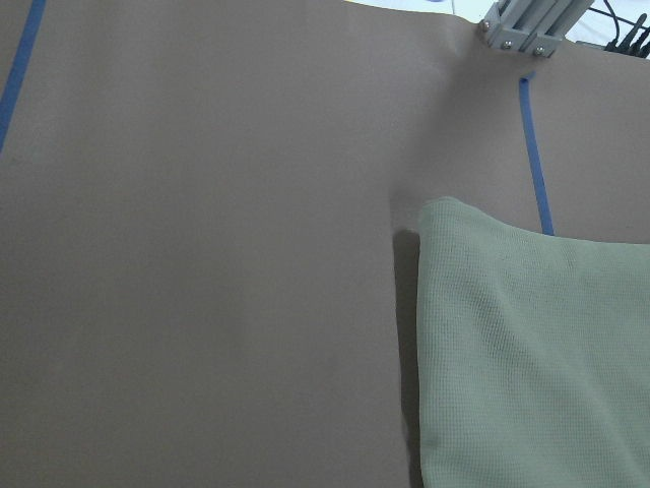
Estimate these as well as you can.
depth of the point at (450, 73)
40.8 centimetres
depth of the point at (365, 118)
37.2 centimetres
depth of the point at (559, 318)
34.2 centimetres
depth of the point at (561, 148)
40.5 centimetres
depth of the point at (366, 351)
30.4 centimetres
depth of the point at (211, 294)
29.6 centimetres
